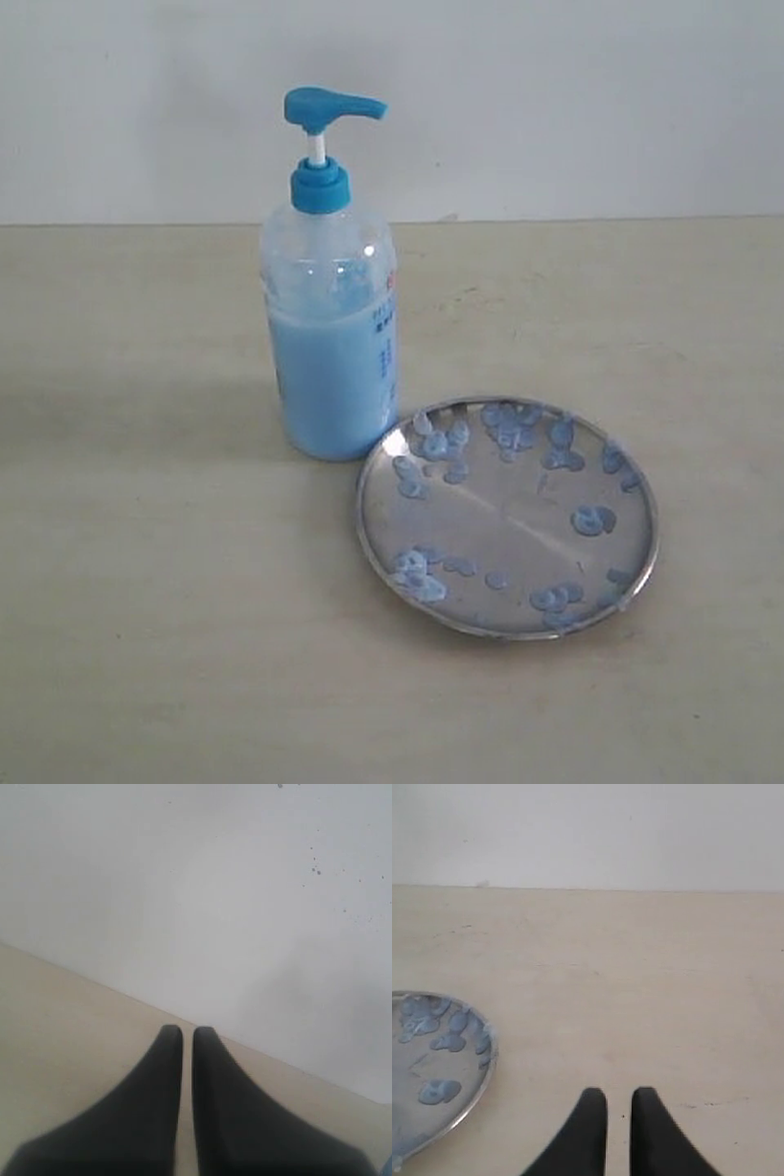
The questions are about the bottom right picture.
Q: Am I, at my fingertips, closer than 20 in to the plate near (397,1082)?
A: yep
